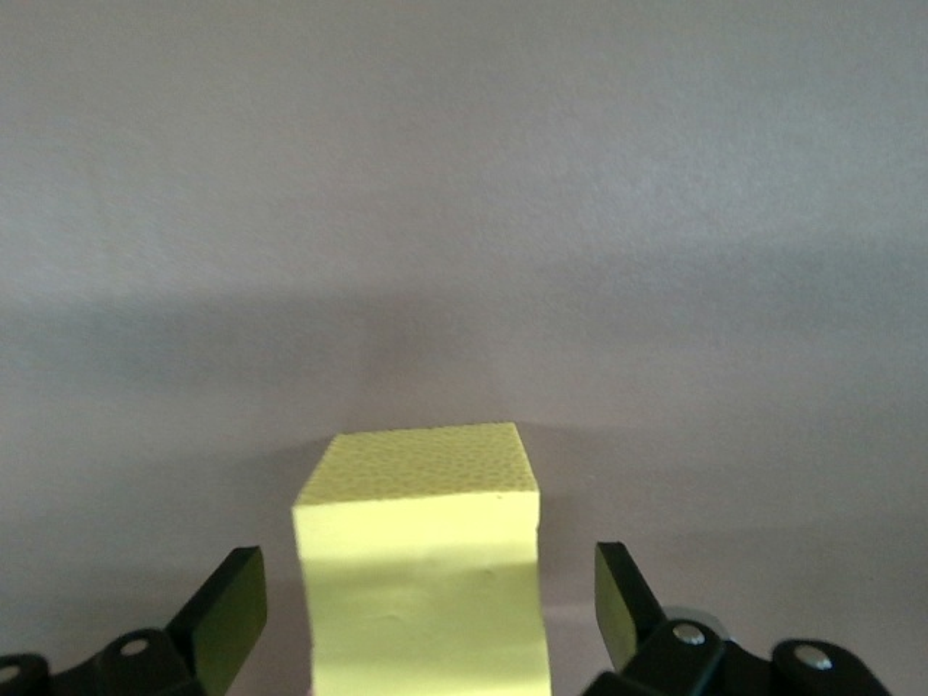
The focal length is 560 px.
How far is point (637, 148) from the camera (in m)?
0.181
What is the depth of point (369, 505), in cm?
12.8
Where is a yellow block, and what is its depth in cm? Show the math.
Location: (416, 521)
Edge pixels: (304, 572), (535, 558)
Apparent size = sqrt((535 - 304)**2 + (572 - 558)**2) = 231 px
Physical size ~ 5.4 cm
Depth = focal length * physical size / apparent size = 560 * 5.4 / 231 = 13.1 cm
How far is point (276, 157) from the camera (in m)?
0.178
